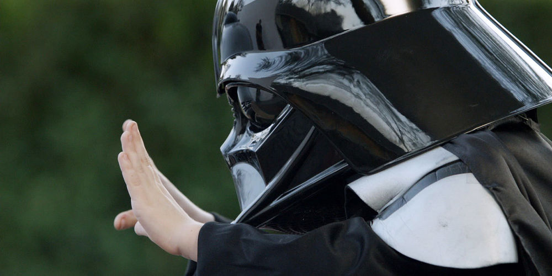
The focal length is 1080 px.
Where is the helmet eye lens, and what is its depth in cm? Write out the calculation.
Location: (259, 106)
Endpoints: (236, 91), (276, 116)
Span in the image = sqrt((276 - 236)**2 + (116 - 91)**2) = 47 px
Physical span ~ 5.4 cm
Distance = focal length * physical span / span in the image = 1080 * 5.4 / 47 = 124.1 cm
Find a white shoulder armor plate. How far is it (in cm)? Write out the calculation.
Location: (451, 226)
Endpoints: (372, 221), (511, 233)
Span in the image = sqrt((511 - 372)**2 + (233 - 221)**2) = 140 px
Physical span ~ 13.5 cm
Distance = focal length * physical span / span in the image = 1080 * 13.5 / 140 = 104.1 cm
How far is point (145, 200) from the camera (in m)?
1.173
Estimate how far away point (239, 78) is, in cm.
119.7
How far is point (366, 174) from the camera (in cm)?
110.6
